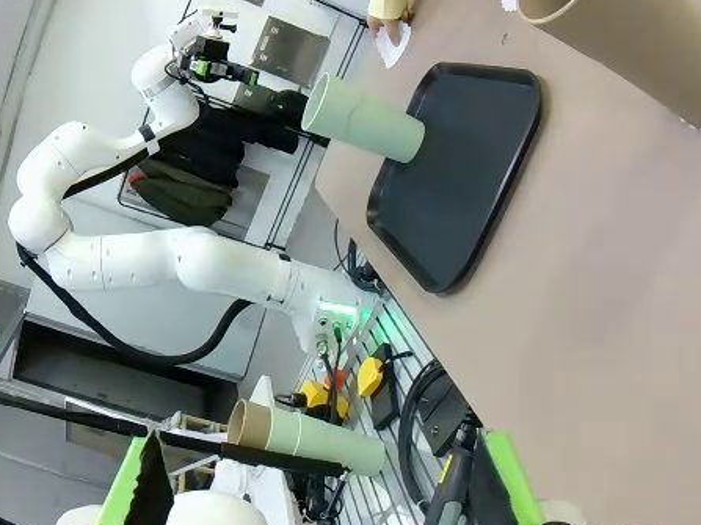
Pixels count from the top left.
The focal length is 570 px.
Find the depth of the spot at (83, 10). approx. 377.1 cm
camera to the spot at (425, 406) distance pls approx. 80.8 cm
depth from camera for the spot at (124, 246) approx. 98.9 cm
What's the distance to the spot at (657, 343) from the camera position? approx. 34.2 cm
What is the depth value of the spot at (170, 329)? approx. 454.6 cm
What's farther from the viewpoint: the spot at (330, 389) or the spot at (185, 179)? the spot at (185, 179)
